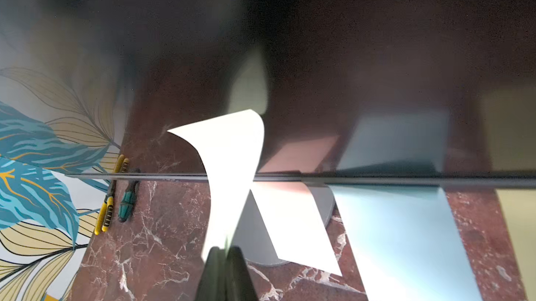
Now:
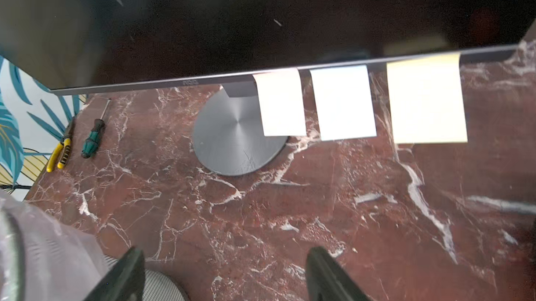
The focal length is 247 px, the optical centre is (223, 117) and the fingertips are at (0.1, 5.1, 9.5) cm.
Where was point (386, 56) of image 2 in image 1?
[492, 173]
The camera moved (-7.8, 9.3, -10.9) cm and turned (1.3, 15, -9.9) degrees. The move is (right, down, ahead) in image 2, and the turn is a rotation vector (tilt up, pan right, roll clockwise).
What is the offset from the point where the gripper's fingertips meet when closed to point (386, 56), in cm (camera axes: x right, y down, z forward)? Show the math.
In image 1: (492, 173)
Lens distortion: small
Without the rotation = (492, 173) rotated by (-1.3, -15, 9.9) degrees = (371, 199)
Parallax in y = 199 - 56 = 143 px
Pixels from centre = 199 - 117 = 82 px
Depth = (focal length * move down - pixels from centre * move ahead) / parallax = (247 * 9.3 - 82 * (-10.9)) / 143 = (2297.1 - (-893.8)) / 143 = 3190.9 / 143 = 22.3 cm
Right of the camera ~ 14.7 cm
Down from the camera ~ -5.2 cm
Offset = (right, down, depth) - fingertips = (14.7, -5.2, 22.3) - (0.1, 5.1, 9.5) = (14.6, -10.3, 12.8) cm
Between the fingers? no
